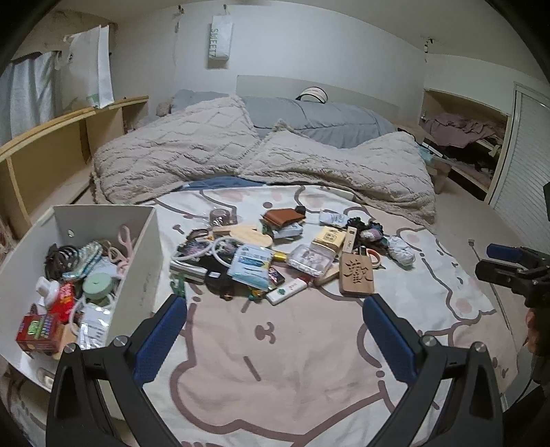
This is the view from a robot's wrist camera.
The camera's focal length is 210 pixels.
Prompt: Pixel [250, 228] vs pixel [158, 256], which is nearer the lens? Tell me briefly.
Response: Depth-wise, of pixel [250, 228] and pixel [158, 256], the nearer is pixel [158, 256].

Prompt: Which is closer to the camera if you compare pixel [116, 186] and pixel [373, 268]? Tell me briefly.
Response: Of pixel [116, 186] and pixel [373, 268], nearest the camera position is pixel [373, 268].

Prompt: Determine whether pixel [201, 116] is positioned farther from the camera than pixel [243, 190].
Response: yes

